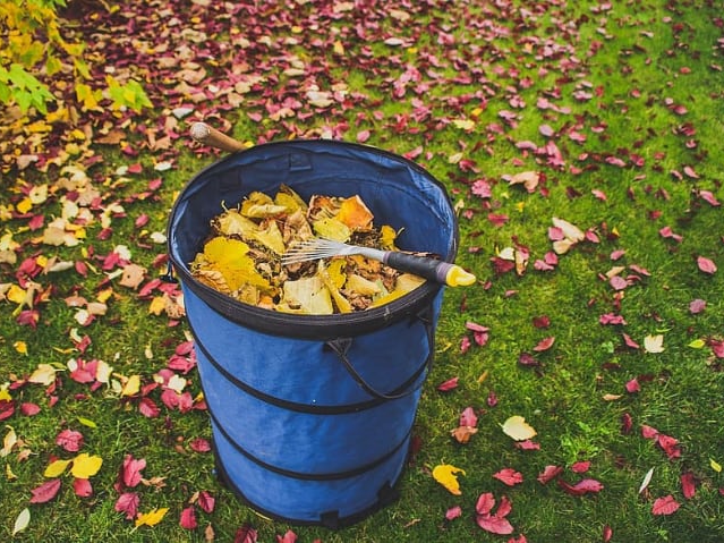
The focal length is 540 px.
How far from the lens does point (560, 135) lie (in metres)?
4.21

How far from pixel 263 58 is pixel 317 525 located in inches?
154

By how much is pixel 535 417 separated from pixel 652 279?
4.13ft

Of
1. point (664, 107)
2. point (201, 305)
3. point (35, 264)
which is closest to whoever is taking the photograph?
point (201, 305)

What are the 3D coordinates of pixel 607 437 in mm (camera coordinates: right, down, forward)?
(1167, 786, 2616)

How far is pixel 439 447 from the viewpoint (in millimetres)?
2552

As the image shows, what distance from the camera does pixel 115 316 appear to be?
2928mm

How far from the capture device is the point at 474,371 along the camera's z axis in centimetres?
283

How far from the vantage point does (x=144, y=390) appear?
8.62ft

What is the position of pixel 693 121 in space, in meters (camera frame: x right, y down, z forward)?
(2.62, -1.18, 4.38)

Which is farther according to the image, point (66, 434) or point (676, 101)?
point (676, 101)

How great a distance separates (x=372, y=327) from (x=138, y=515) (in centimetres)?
154

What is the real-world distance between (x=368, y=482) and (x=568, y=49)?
461 centimetres

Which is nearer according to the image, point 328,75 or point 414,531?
point 414,531

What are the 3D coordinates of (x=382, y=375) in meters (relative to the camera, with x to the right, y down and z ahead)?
(0.06, 0.31, 1.62)

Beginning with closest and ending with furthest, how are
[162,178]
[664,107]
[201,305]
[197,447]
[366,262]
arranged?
[201,305]
[366,262]
[197,447]
[162,178]
[664,107]

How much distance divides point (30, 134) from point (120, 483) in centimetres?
271

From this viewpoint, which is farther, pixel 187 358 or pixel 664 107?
pixel 664 107

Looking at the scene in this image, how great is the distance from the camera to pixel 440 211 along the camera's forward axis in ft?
6.05

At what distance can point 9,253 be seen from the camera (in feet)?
10.2

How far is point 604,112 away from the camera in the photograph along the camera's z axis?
4436 millimetres

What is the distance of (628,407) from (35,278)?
10.7 ft

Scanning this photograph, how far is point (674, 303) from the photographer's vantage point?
10.4ft
